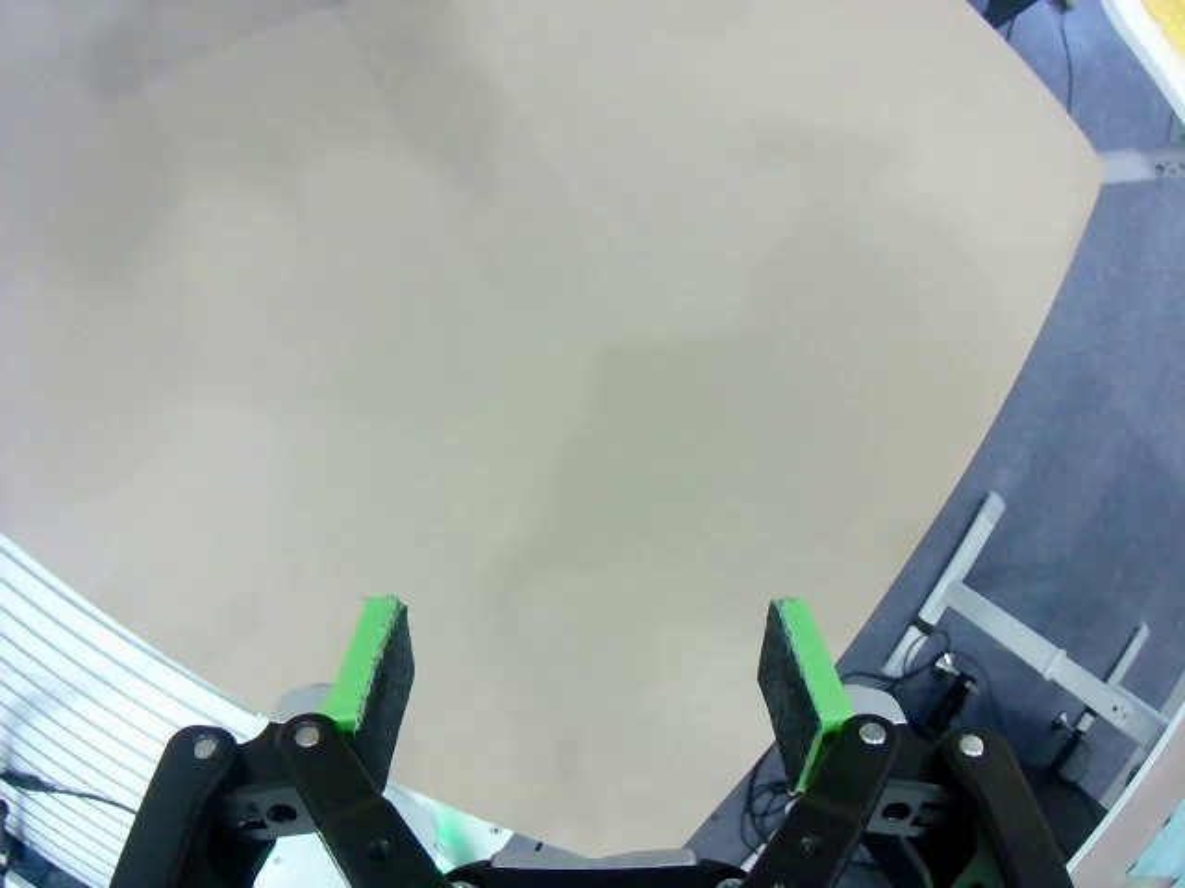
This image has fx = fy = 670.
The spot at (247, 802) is 9in above the table.
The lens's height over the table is 12in.
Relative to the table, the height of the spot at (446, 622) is 0in.
